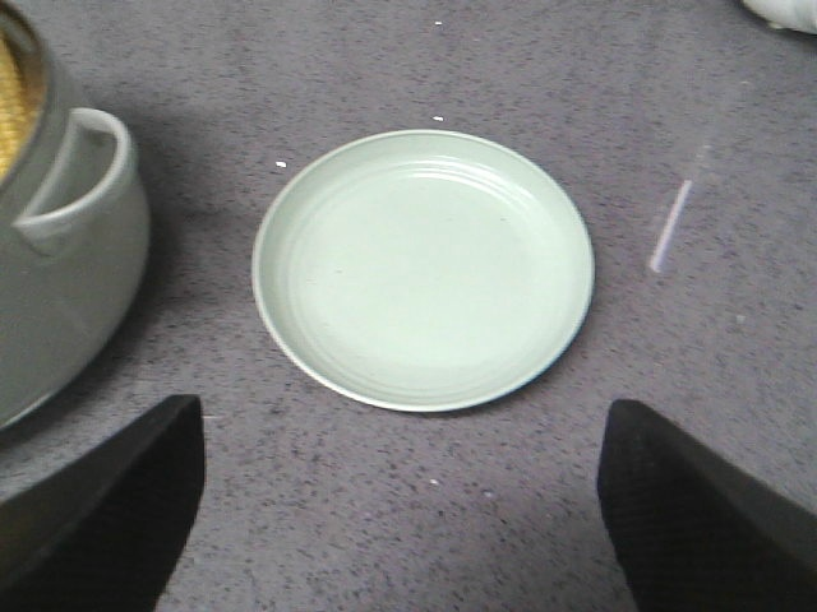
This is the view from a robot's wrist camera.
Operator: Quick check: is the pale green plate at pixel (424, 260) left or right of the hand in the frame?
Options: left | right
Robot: right
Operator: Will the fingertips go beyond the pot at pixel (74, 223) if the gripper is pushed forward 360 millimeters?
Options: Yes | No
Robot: Yes
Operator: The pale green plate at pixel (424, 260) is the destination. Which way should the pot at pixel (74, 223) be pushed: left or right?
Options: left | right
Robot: right
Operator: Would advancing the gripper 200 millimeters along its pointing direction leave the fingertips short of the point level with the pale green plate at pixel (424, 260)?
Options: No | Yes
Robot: Yes
